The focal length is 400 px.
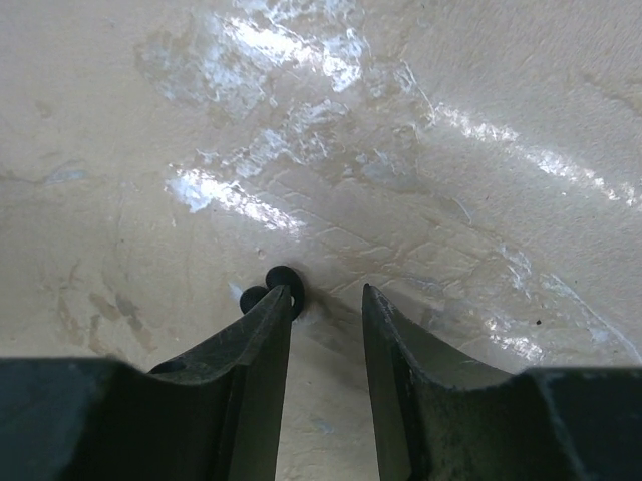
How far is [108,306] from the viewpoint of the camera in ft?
0.629

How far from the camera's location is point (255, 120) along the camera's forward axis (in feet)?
0.514

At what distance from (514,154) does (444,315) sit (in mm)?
63

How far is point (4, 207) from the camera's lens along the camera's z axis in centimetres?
19.8

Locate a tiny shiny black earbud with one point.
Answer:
(285, 282)

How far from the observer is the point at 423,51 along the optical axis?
0.137 m

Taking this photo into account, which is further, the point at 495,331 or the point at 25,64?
the point at 25,64

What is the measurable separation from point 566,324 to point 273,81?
14.1 centimetres

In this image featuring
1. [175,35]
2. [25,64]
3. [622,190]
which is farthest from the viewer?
[25,64]

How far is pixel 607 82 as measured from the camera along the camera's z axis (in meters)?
0.124

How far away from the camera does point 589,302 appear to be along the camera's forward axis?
0.137 m

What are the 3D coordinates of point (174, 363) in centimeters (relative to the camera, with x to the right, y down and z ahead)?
(-3.0, 2.3, 7.6)

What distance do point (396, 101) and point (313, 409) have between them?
0.431 feet

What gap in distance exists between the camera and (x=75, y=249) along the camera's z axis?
191mm

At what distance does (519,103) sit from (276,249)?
0.104m

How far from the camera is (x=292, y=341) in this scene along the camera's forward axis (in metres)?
0.169

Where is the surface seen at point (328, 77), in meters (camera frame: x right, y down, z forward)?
(0.000, -0.063, 0.147)

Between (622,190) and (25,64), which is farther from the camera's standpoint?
(25,64)
